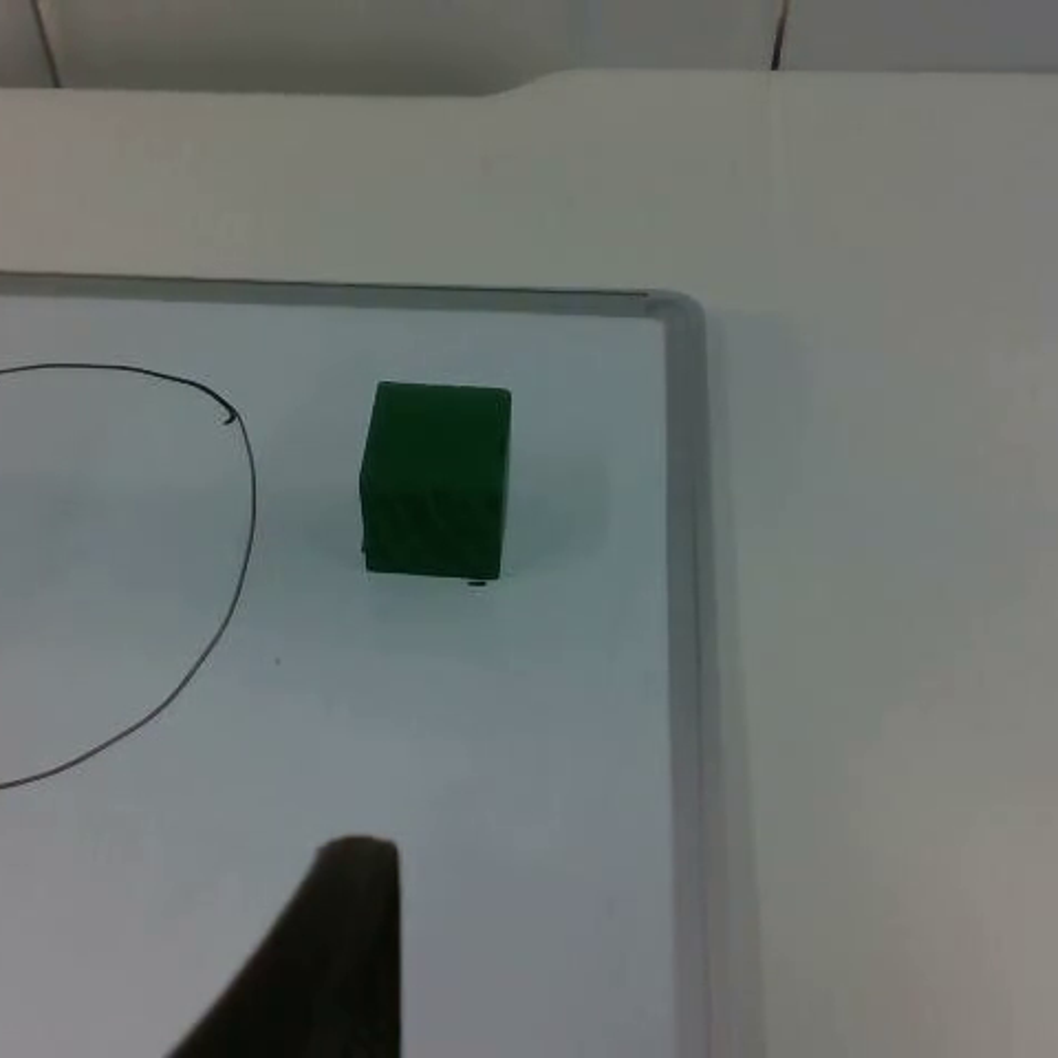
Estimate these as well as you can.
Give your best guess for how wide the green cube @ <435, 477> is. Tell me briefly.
The green cube @ <435, 477> is approximately 5.0 cm in width.

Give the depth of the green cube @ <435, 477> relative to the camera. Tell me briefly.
In camera coordinates, the green cube @ <435, 477> has a depth of 45.1 cm.

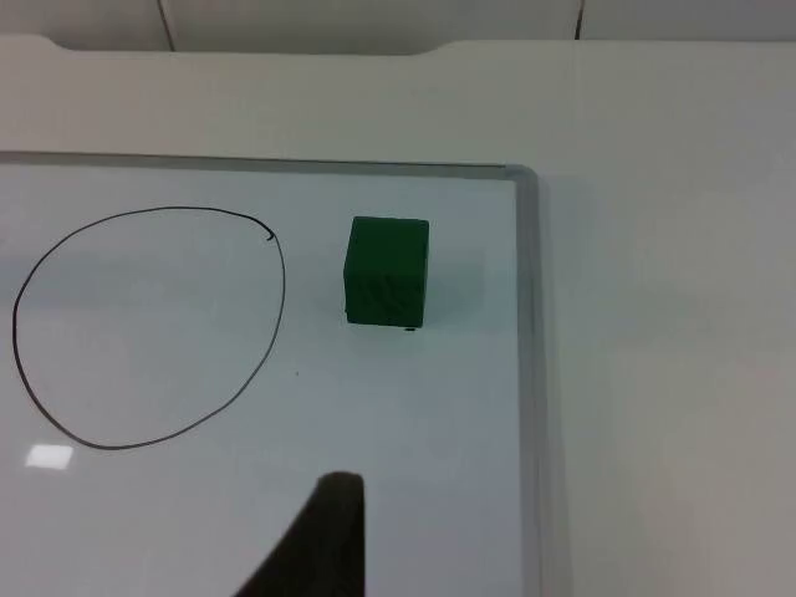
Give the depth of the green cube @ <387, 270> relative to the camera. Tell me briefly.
In camera coordinates, the green cube @ <387, 270> has a depth of 45.1 cm.

